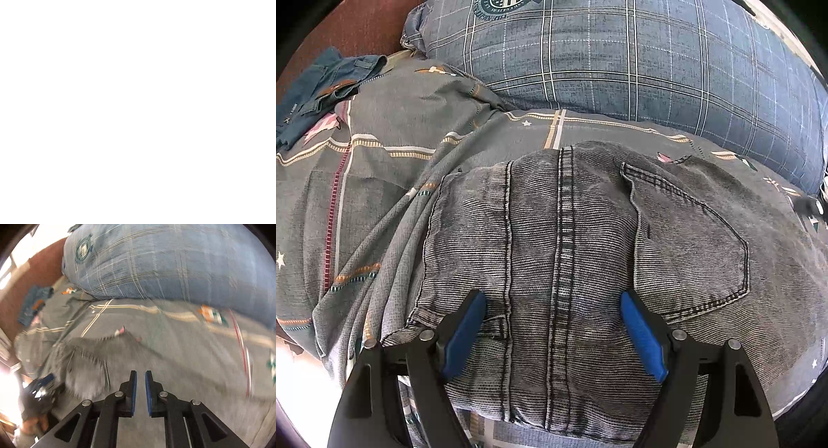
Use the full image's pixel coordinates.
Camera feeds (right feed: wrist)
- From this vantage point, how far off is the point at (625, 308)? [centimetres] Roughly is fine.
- Around 10 cm.
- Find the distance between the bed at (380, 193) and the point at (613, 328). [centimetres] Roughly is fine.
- Looks like 22 cm.
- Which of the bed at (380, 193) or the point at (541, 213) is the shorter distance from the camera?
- The point at (541, 213) is closer.
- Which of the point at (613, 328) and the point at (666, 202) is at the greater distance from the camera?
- The point at (666, 202).
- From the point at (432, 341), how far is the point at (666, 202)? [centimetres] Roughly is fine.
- That's roughly 16 cm.
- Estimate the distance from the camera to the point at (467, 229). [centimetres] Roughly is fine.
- Maybe 12 cm.
